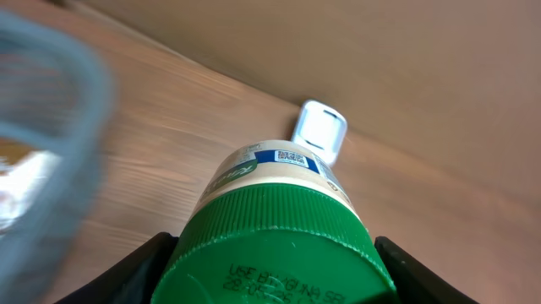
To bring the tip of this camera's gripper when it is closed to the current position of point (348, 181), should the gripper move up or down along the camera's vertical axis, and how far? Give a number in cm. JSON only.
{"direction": "down", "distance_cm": 3.5}

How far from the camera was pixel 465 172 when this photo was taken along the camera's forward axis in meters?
0.785

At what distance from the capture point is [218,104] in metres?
0.609

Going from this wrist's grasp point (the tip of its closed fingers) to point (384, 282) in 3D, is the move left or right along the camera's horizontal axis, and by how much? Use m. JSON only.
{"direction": "right", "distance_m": 0.029}

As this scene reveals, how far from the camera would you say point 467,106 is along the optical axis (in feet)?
1.828

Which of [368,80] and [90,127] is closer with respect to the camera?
[90,127]

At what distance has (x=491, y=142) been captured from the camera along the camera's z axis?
25.12 inches

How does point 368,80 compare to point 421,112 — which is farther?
point 421,112

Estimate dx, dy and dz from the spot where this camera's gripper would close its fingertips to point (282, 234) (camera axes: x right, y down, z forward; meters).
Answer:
(0.004, -0.014, -0.028)

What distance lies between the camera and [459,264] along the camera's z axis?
702 mm

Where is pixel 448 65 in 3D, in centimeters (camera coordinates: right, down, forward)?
(31.3, -15.5, 48.0)

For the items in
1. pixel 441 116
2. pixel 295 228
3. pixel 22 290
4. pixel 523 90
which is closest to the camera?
pixel 295 228

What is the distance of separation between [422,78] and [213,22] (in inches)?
16.37

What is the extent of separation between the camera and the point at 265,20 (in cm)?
49.5

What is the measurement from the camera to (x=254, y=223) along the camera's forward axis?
0.227 feet

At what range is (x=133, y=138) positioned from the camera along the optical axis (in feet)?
1.708

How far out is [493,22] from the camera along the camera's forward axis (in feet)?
1.300

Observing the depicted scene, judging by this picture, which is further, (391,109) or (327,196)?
(391,109)

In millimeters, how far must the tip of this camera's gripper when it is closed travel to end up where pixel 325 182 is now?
31

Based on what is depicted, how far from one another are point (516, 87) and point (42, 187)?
0.812 metres

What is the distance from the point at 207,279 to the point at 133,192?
0.483 m

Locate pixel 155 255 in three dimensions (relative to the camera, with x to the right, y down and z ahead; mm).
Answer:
(-34, 30, 80)

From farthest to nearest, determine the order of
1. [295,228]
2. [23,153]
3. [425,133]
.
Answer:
[425,133]
[23,153]
[295,228]

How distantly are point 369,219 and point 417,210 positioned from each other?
0.520 ft

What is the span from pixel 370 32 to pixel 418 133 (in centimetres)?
32.7

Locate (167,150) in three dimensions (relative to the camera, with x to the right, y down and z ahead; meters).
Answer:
(-0.202, -0.004, 0.536)

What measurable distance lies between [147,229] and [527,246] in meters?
1.053
